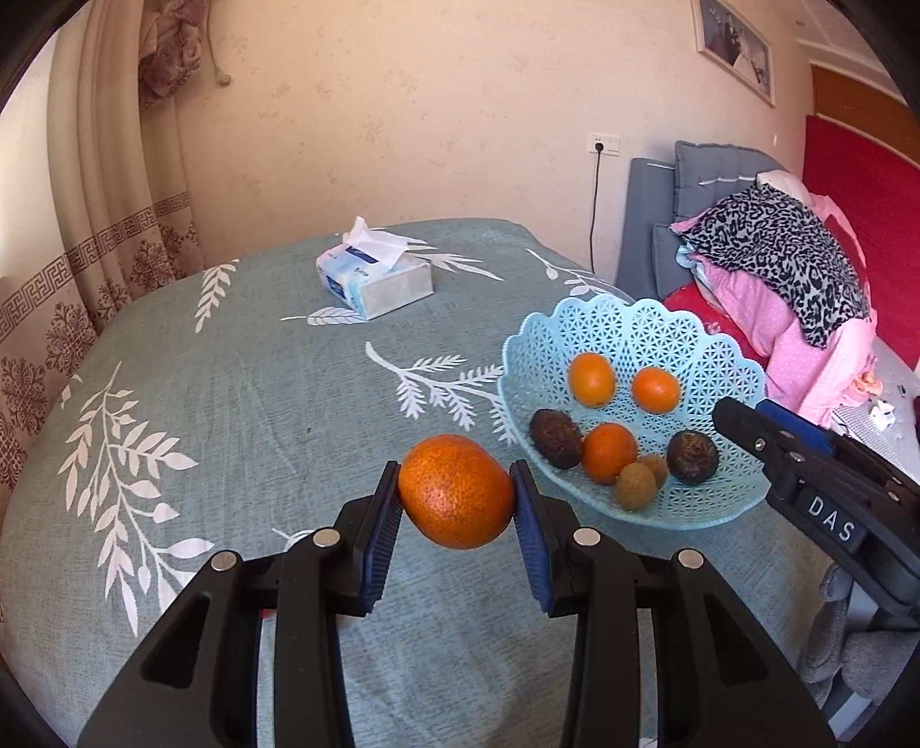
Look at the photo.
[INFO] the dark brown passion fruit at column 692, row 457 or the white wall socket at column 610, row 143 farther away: the white wall socket
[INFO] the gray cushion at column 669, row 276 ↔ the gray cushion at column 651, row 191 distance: 383mm
